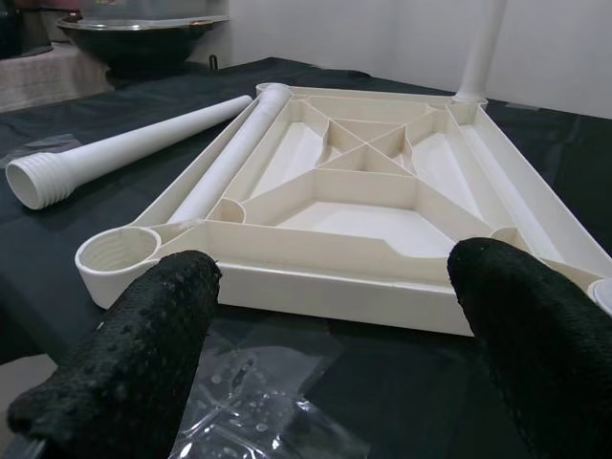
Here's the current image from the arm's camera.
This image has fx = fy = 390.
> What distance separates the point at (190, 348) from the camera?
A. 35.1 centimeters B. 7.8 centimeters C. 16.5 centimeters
B
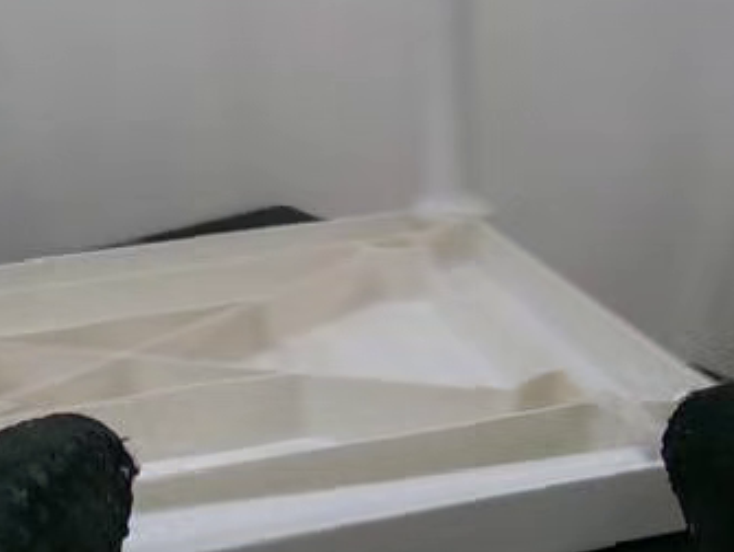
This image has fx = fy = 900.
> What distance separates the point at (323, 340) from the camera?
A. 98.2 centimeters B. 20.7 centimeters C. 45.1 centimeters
C
